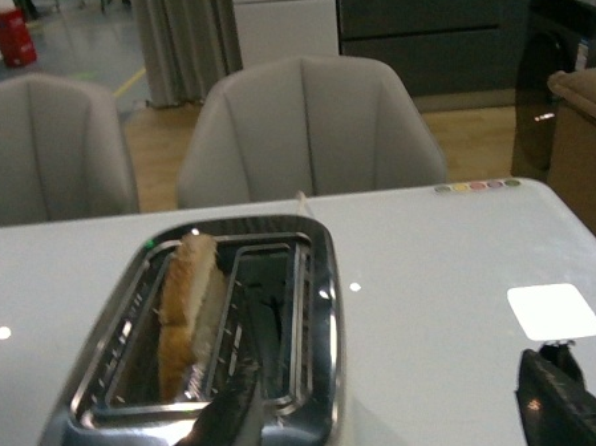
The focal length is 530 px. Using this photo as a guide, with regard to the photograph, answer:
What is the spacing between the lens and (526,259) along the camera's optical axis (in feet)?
2.136

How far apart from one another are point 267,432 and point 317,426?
24 millimetres

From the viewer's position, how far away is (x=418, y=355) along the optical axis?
532 millimetres

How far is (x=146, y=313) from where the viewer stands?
0.337 meters

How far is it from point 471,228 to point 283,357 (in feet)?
1.665

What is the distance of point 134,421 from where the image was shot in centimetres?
25.4

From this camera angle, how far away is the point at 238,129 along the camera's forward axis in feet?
3.263

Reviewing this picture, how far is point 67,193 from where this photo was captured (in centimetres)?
103.9

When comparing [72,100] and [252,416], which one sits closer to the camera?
[252,416]

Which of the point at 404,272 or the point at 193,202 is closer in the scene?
the point at 404,272

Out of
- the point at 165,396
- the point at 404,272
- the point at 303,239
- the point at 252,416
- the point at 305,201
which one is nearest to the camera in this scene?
the point at 252,416

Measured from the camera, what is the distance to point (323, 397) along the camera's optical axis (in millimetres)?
259

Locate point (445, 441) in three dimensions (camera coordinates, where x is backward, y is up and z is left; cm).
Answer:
(-44.3, -19.0, -12.8)

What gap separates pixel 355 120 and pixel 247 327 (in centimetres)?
68.6

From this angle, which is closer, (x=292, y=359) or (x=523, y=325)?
(x=292, y=359)

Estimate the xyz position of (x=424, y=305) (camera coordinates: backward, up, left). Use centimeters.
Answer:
(-59.8, -9.6, -14.5)

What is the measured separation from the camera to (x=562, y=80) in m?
1.607

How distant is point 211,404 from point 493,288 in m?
0.582

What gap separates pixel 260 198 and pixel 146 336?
71.2cm

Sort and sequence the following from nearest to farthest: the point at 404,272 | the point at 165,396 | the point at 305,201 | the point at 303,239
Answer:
the point at 165,396 → the point at 303,239 → the point at 404,272 → the point at 305,201

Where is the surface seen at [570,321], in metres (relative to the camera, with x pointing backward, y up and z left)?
(-0.548, -0.107, -0.293)

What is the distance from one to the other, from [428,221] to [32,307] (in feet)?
1.757

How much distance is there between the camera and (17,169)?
1.051 m
